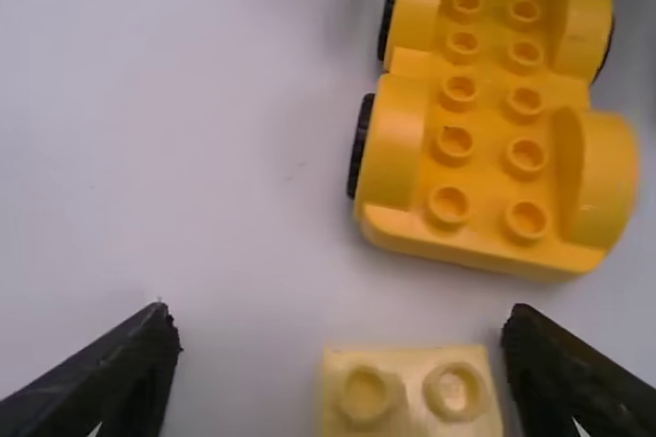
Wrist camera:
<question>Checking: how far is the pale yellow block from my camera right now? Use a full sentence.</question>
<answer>From where the picture was taken, the pale yellow block is about 3.1 inches away.</answer>
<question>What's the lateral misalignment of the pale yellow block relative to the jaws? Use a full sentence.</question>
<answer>The sideways correction needed to align the end effector with the pale yellow block is 0.5 inches to the right.</answer>
